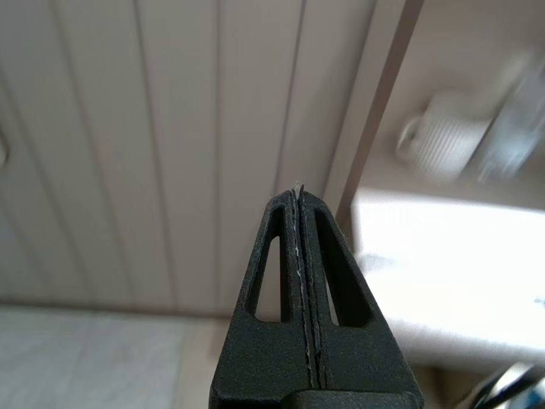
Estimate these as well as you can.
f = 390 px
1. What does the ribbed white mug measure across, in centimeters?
Approx. 10.6 centimeters.
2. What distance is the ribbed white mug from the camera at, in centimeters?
Approx. 57.4 centimeters.
